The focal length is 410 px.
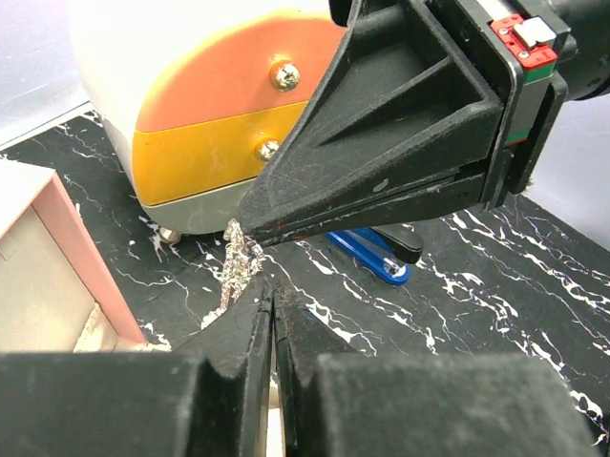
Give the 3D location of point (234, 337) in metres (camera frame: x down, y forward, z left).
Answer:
(0.023, 0.086, 0.015)

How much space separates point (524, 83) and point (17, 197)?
6.95 inches

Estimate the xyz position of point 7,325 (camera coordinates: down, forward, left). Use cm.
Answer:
(4.4, 17.8, 13.6)

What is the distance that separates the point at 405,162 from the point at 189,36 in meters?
0.21

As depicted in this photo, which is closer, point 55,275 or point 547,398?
point 547,398

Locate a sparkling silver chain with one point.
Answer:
(240, 262)

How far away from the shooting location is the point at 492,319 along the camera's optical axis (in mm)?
496

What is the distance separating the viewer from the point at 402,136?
0.13 metres

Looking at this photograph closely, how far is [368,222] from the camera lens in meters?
0.14

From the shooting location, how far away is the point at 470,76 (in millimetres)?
119

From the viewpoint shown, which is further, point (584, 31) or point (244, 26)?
point (244, 26)

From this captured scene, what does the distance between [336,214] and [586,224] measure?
668mm

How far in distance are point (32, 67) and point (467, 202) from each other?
512 mm

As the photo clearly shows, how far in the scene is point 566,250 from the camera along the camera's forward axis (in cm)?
60.8

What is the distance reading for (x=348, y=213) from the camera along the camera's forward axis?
0.13 meters

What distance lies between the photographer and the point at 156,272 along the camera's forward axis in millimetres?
414

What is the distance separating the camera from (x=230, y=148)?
0.34m

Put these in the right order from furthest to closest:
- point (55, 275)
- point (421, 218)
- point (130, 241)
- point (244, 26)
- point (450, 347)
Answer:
point (450, 347) > point (130, 241) > point (244, 26) > point (55, 275) > point (421, 218)
